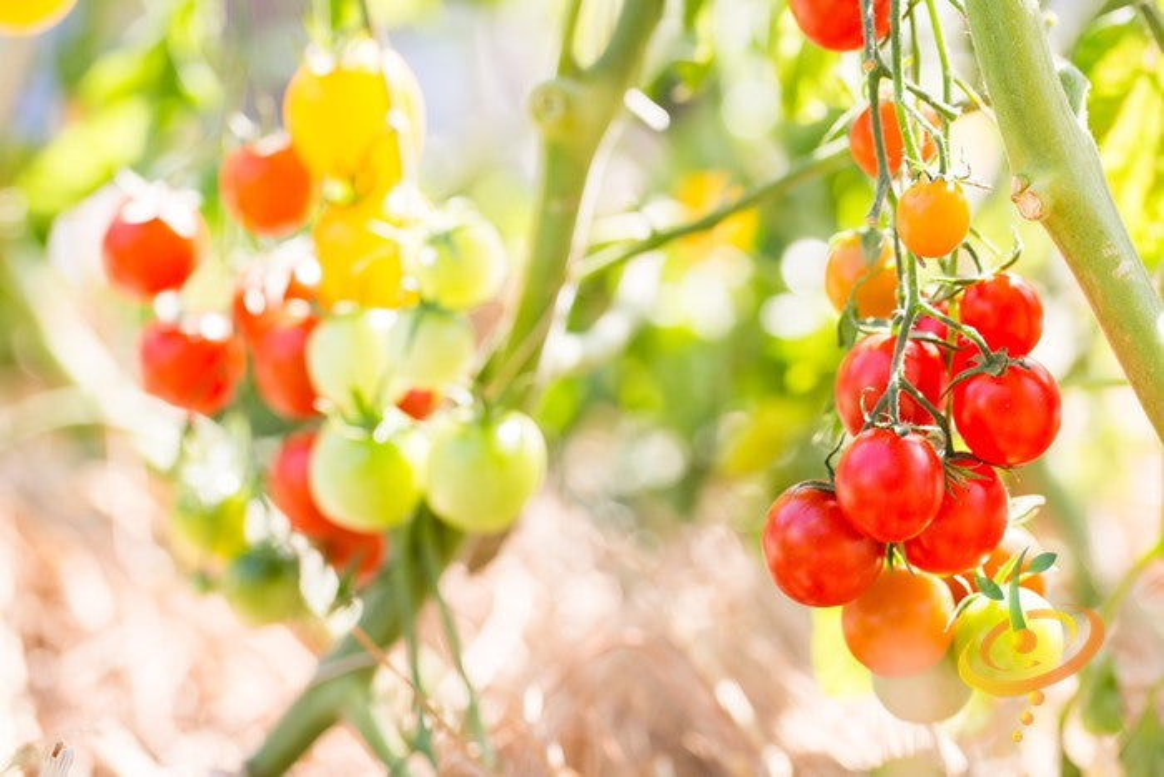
Input: will need to grip the red cherry tomato at <817, 549>, how wide is it
In cm, please.
Output: 2.5 cm
Input: What's nearer the camera in this picture, the red cherry tomato at <817, 549> or the green stem at <727, 210>?
Output: The red cherry tomato
Input: how wide the pale green tomato at <484, 471> is (cm)?
Output: 2.9 cm
Input: What's the grasp width for the cluster of tomatoes at <333, 328> (cm)?
Output: 9.4 cm
Input: How much jaw opening does the ripening tomato at <338, 110> require (cm)?
Output: 2.7 cm
Input: Checking: how far is the cluster of tomatoes at <333, 328> from my camera right now (cm)?
Output: 46.0 cm
Input: distance the pale green tomato at <484, 471> and the orange cherry tomato at <898, 623>
In cm, please.
Output: 12.4 cm
